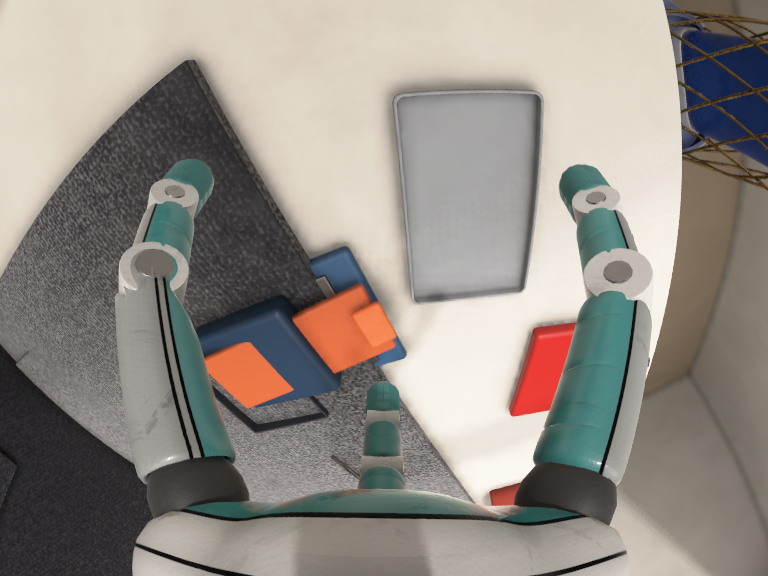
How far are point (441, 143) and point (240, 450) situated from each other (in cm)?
58.0

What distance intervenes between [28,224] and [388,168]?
1.550ft

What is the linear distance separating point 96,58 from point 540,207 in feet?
1.456

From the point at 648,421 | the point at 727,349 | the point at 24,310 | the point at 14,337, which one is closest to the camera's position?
the point at 24,310

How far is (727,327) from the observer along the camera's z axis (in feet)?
4.251

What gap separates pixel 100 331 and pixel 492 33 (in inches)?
21.93

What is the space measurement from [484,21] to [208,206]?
0.889 feet

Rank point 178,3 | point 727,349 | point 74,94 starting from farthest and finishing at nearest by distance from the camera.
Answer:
point 727,349, point 74,94, point 178,3

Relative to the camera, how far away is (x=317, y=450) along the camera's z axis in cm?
52.0

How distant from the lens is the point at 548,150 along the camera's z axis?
259 mm

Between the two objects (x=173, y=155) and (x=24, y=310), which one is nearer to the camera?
(x=173, y=155)

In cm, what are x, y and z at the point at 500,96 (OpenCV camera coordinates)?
(9.2, -15.1, 23.1)

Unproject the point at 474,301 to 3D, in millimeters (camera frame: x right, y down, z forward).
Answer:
(97, 14, 359)

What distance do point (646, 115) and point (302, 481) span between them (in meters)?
0.798

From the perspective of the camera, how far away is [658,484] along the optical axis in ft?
4.650

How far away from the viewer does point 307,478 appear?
0.602 metres

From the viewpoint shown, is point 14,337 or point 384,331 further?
point 14,337

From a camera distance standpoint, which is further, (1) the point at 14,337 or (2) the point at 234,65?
(1) the point at 14,337

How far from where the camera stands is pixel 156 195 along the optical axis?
8.2 centimetres

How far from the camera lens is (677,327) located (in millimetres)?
1488

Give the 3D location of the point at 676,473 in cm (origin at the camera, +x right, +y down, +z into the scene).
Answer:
(187.5, 118.9, 139.3)

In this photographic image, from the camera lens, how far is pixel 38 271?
0.292 metres

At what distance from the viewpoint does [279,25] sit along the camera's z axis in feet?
0.643
